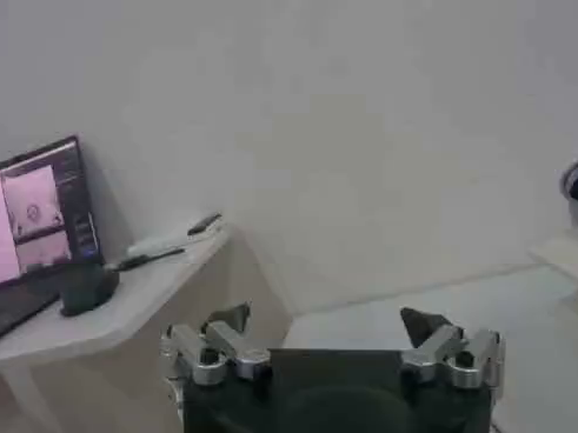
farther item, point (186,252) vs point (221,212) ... Point (221,212).
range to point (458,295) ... 0.62 metres.
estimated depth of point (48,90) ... 0.76 metres.
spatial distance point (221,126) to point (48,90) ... 0.36 metres.
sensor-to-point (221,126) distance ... 0.69 metres.
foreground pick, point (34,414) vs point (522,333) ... Point (522,333).
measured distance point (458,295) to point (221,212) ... 0.44 metres.
